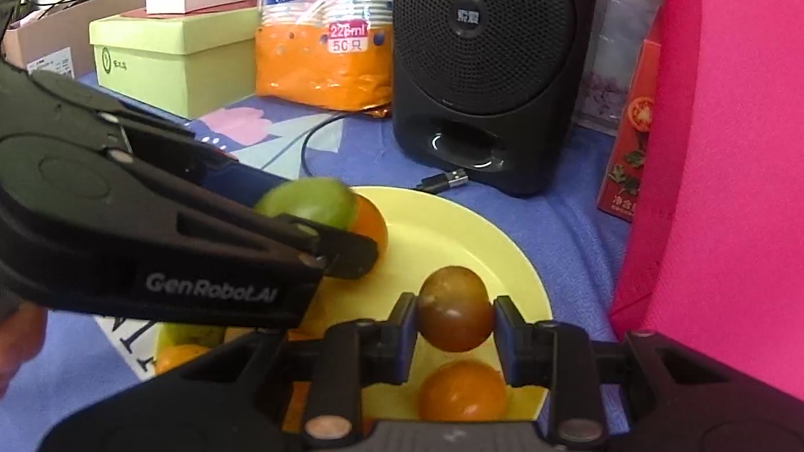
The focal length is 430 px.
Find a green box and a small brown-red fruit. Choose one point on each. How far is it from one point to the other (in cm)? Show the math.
Green box: pixel (173, 61), depth: about 34.9 cm
Small brown-red fruit: pixel (455, 316), depth: about 12.5 cm
Gap across the image: about 33.2 cm
Depth gap = 34.9 - 12.5 = 22.4 cm
Distance = sqrt(gap across the image^2 + depth gap^2) = sqrt(33.2^2 + 22.4^2) = 40.0 cm
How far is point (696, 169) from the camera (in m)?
0.148
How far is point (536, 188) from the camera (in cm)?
29.7
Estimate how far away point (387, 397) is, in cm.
17.0
